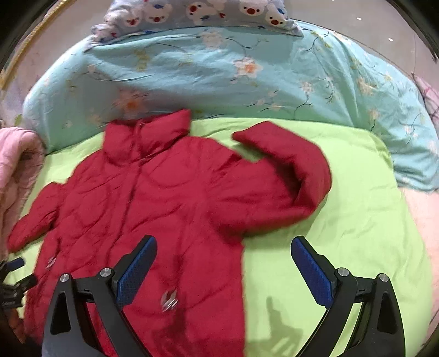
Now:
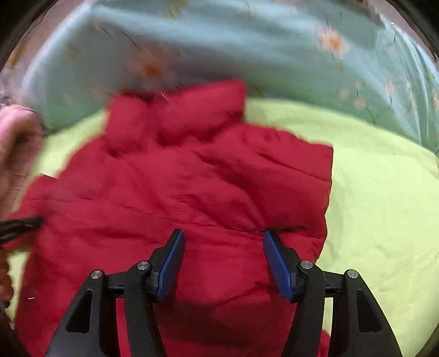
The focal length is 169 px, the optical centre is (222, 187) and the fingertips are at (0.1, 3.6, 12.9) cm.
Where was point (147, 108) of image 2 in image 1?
[131, 131]
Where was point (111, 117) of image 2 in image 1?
[106, 137]
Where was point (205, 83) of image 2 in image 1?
[166, 112]
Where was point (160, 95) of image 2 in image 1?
[139, 122]
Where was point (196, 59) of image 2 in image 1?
[157, 97]
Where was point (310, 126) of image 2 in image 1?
[234, 130]
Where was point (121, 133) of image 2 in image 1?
[115, 148]
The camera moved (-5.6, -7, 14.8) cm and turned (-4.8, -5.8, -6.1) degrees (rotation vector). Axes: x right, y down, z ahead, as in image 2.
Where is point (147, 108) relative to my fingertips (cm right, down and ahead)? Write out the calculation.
Same point in image 1: (131, 131)
Lens distortion: too large to triangulate
Estimated depth ≈ 23.9 cm
Right of the camera ≈ -12.4 cm
Down from the camera ≈ -13.3 cm
From the fingertips = (right, down, depth) − fingertips = (-12.4, -13.3, 23.9) − (0.1, 3.6, 12.9) = (-12.5, -16.9, 11.0) cm
Between the fingers? no
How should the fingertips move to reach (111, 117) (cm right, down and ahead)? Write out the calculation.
Same point in image 1: (106, 137)
Lens distortion: too large to triangulate
Estimated depth ≈ 22.7 cm
Right of the camera ≈ -19.1 cm
Down from the camera ≈ -12.2 cm
From the fingertips = (right, down, depth) − fingertips = (-19.1, -12.2, 22.7) − (0.1, 3.6, 12.9) = (-19.2, -15.8, 9.8) cm
Between the fingers? no
